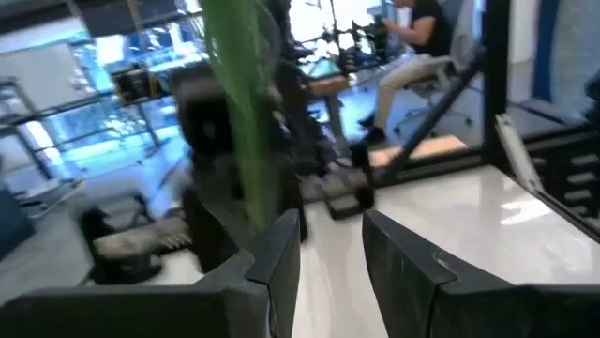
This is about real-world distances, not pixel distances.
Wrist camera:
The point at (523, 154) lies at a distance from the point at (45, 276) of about 2.8 m.
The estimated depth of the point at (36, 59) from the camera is 3.3 m.
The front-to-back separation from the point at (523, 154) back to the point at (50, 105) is 2.9 m.
